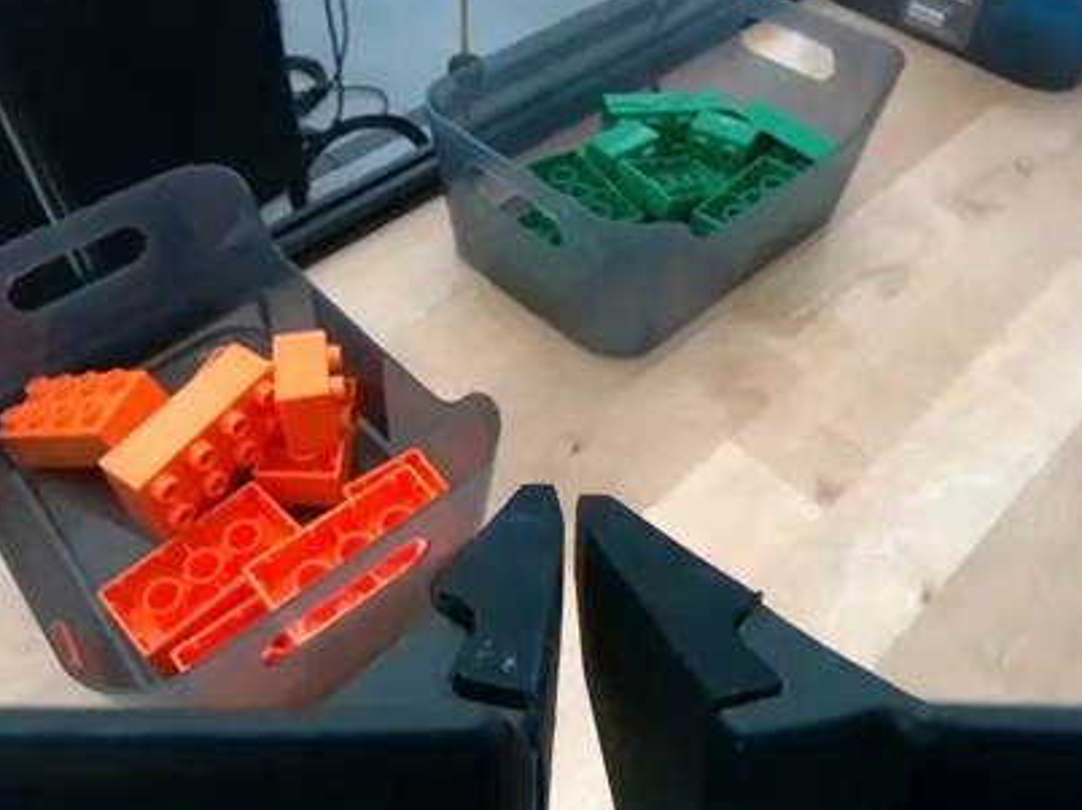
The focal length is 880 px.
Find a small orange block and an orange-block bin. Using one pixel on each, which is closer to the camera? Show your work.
Small orange block: pixel (316, 394), depth ≈ 30.5 cm
Orange-block bin: pixel (286, 558), depth ≈ 27.5 cm
Compare the depths: 27.5 < 30.5
Answer: orange-block bin
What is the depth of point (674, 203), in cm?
40.1
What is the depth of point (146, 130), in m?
1.498
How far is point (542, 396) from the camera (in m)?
0.375
